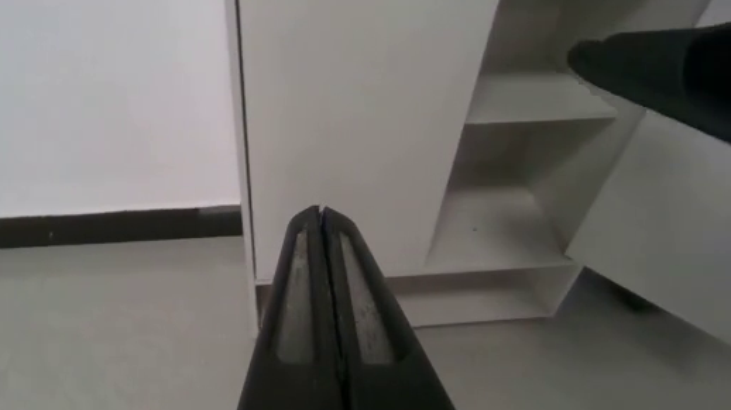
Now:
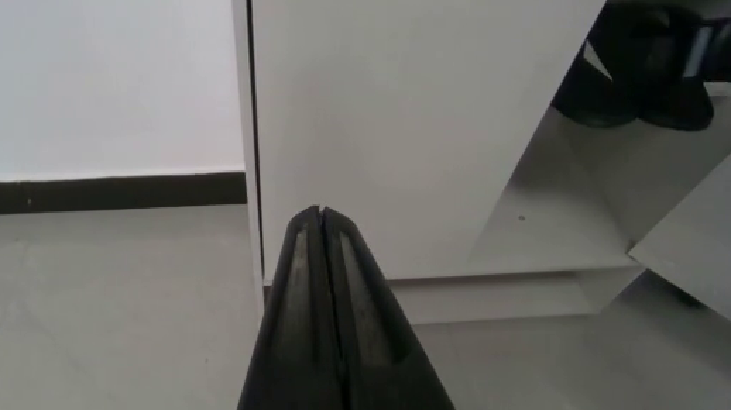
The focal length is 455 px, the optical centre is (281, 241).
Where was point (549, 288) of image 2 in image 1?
[507, 293]
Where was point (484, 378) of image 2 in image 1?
[454, 370]
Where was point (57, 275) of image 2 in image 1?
[73, 295]
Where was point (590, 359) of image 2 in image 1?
[548, 353]
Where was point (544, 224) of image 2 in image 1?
[491, 232]
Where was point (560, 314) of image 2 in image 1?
[519, 316]
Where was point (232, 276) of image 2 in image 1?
[228, 293]
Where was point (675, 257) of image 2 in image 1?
[598, 250]
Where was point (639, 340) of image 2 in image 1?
[591, 336]
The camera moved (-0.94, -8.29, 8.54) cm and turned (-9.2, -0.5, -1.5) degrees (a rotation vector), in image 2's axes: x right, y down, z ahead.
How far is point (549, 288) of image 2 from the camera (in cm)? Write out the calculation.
In image 1: (507, 293)
Lens distortion: small
With the camera's turn undone = (507, 293) rotated by (9.2, 0.5, 1.5) degrees = (510, 226)
Shift in y = 226 − 288 = -62 px
Pixels from centre = 226 − 241 = -15 px
Depth = (focal length × move down − pixels from centre × move ahead) / shift = (455 × (-8.29) − (-15) × 8.54) / (-62) = (-3771.95 − (-128.1)) / (-62) = -3643.85 / (-62) = 58.8 cm
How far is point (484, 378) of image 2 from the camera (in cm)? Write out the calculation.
In image 1: (454, 370)
Lens distortion: small
With the camera's turn undone = (454, 370) rotated by (9.2, 0.5, 1.5) degrees = (450, 299)
Shift in y = 299 − 378 = -79 px
Pixels from centre = 299 − 241 = 58 px
Depth = (focal length × move down − pixels from centre × move ahead) / shift = (455 × (-8.29) − 58 × 8.54) / (-79) = (-3771.95 − 495.32) / (-79) = -4267.27 / (-79) = 54.0 cm
